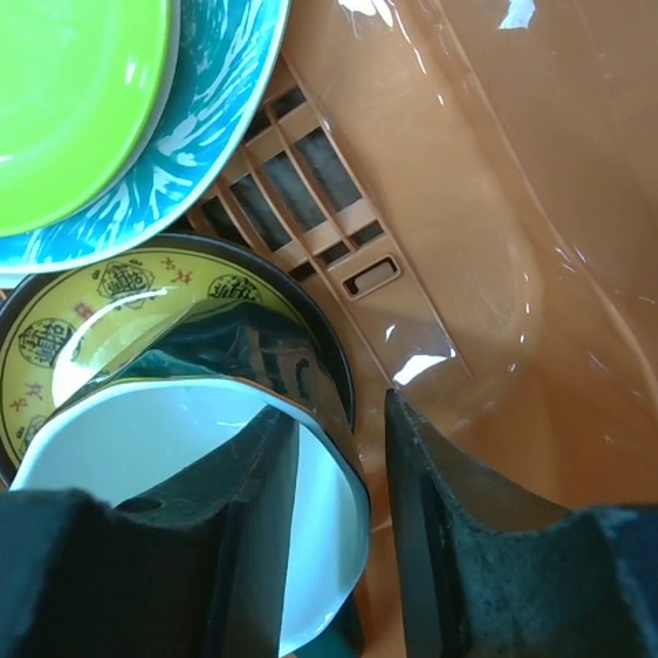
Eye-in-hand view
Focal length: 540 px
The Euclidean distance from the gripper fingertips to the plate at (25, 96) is 132 millimetres.
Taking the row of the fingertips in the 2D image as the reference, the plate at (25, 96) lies above it.
